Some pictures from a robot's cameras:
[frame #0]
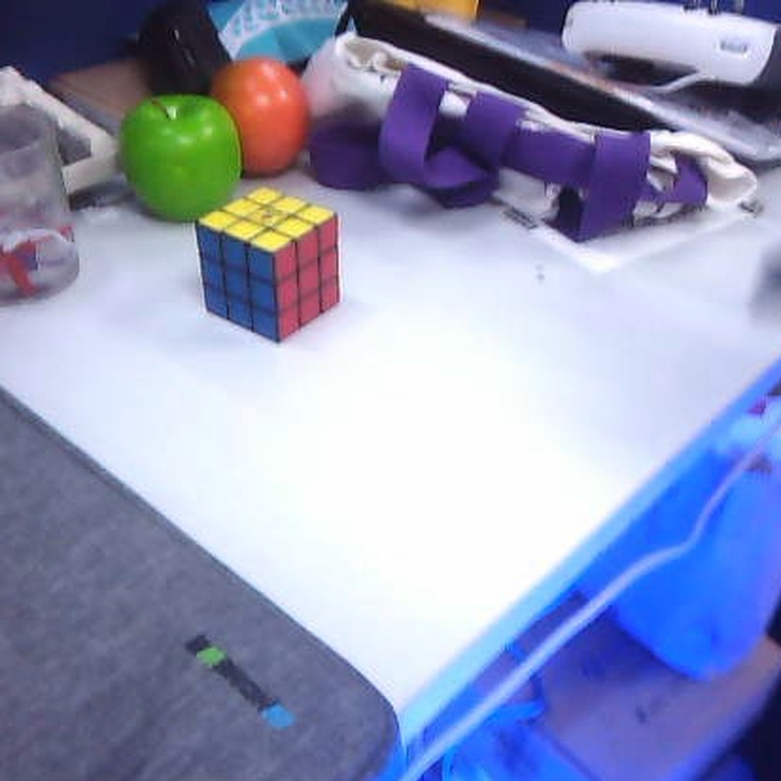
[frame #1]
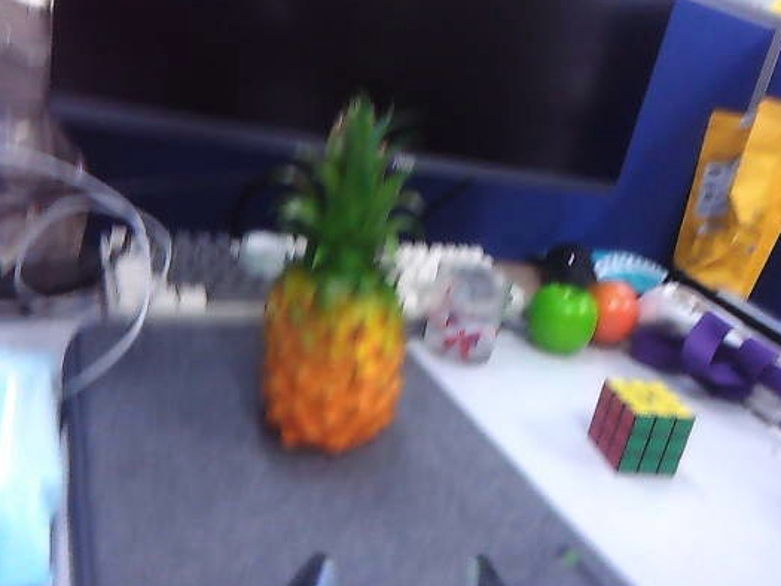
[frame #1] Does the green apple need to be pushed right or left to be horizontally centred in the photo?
left

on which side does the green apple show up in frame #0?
left

